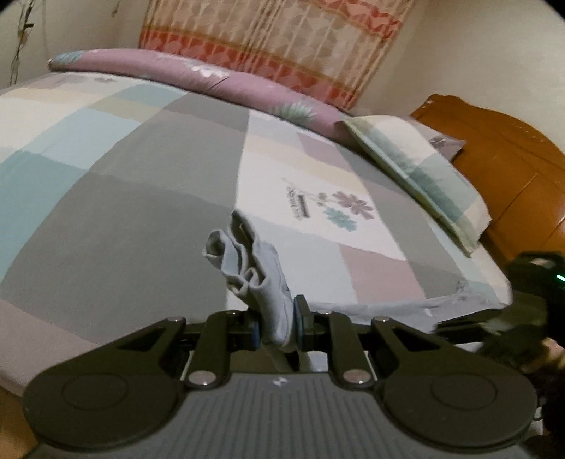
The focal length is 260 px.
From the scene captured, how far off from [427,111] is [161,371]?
2071 millimetres

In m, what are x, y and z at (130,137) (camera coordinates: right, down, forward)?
(-0.283, -0.190, 0.416)

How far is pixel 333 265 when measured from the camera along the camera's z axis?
0.374 m

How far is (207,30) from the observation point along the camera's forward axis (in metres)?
1.756

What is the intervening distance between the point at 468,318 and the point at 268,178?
16.27 inches

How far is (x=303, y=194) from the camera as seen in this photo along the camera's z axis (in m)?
0.513

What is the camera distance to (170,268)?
256 mm

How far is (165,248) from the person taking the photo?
0.272 meters

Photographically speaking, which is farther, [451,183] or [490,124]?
[490,124]

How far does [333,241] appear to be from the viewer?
42.3 cm

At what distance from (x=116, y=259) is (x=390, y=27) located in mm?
2923

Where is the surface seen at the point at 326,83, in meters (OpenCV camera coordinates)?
(0.449, -1.503, 2.224)

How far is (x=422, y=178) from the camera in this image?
816mm

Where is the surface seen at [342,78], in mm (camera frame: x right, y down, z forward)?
(610, -1566, 2186)

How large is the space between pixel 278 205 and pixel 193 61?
895 mm

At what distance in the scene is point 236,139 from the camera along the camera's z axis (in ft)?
1.944

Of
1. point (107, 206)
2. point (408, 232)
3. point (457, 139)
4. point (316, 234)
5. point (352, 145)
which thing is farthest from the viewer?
point (457, 139)

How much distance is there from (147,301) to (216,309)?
0.068 m

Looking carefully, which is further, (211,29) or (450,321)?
(211,29)

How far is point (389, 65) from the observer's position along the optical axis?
2.121m

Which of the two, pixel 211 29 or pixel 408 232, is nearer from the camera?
pixel 408 232

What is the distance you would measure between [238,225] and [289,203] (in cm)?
34.3

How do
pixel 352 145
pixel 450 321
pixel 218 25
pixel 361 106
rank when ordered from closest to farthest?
pixel 450 321
pixel 352 145
pixel 218 25
pixel 361 106
